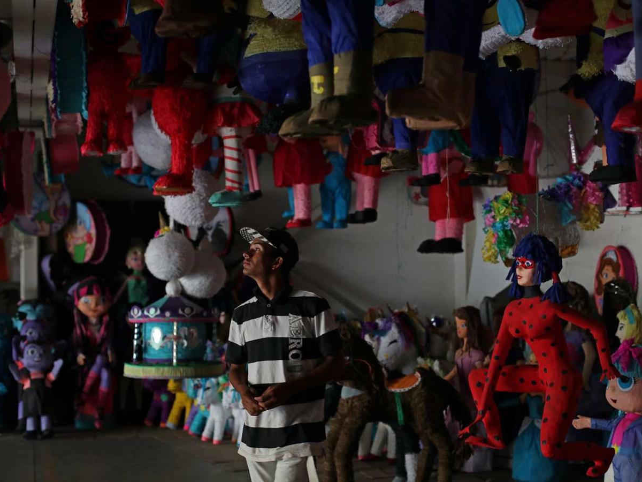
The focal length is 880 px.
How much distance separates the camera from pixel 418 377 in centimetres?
497

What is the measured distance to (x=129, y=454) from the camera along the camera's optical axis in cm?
674

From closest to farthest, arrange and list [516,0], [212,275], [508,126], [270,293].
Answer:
[516,0] < [270,293] < [508,126] < [212,275]

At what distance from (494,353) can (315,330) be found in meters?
1.18

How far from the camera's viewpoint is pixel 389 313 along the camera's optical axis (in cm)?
831

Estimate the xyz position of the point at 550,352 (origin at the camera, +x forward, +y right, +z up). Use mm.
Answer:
(3832, 997, -484)

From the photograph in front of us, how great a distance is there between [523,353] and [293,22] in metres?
3.41

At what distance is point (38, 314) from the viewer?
787cm

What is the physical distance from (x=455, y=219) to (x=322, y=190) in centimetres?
125

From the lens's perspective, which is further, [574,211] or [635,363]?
[574,211]

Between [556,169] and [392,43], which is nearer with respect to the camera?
[392,43]

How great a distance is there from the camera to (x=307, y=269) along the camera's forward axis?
9046 millimetres

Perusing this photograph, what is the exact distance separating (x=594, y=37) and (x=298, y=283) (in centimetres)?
576

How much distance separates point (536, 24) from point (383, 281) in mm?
6425

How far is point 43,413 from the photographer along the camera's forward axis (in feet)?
24.7

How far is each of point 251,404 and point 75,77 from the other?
2.43 metres

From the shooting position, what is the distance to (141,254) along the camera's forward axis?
840 cm

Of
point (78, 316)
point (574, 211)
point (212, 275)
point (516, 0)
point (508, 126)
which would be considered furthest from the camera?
point (78, 316)

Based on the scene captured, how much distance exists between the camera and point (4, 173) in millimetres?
5792

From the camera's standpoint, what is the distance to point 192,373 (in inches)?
223

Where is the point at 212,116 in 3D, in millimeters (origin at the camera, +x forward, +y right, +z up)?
(5139, -633, 726)

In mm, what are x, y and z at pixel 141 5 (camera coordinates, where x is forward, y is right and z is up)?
(4012, -819, 1075)

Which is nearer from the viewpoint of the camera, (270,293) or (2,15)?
(270,293)
